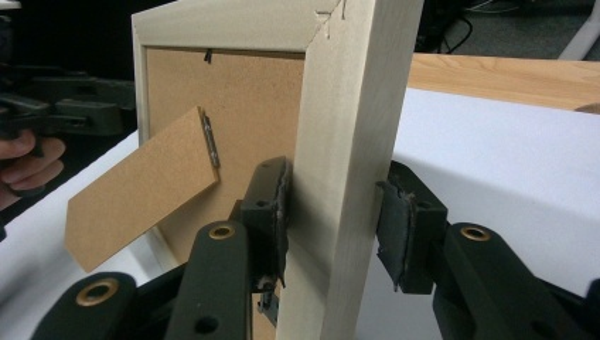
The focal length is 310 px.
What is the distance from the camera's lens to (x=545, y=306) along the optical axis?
0.049 meters

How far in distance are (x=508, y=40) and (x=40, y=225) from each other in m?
1.684

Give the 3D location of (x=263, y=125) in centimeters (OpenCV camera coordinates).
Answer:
(-1.4, -1.8, 12.3)

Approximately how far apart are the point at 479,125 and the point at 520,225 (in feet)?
0.339

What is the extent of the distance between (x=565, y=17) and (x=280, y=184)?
5.823 ft

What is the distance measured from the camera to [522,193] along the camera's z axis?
20.9 cm

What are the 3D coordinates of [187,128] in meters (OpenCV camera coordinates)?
(-0.067, -0.025, 0.183)

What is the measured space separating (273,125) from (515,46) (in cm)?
157.5

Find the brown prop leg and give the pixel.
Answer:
(142, 194)

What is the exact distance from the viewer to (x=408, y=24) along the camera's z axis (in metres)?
0.076

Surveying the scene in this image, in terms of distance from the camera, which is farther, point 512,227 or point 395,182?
point 512,227

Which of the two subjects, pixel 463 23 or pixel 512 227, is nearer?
pixel 512 227

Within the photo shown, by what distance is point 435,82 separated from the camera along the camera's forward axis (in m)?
0.357

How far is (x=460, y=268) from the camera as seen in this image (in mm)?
61

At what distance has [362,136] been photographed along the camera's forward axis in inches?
3.02

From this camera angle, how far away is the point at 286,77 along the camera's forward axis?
3.98 inches

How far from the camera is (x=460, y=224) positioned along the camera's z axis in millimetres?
71

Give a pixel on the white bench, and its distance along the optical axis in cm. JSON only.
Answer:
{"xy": [510, 149], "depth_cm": 23.7}

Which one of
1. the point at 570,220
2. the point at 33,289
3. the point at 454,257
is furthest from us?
the point at 33,289
